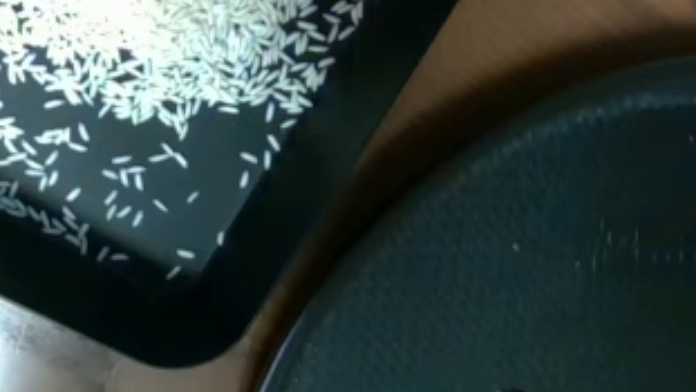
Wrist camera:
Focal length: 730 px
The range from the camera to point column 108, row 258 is 0.25 m.
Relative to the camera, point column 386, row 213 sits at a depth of 0.28 m.
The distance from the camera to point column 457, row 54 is 0.27 m.
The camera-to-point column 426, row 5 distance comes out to 0.24 m.
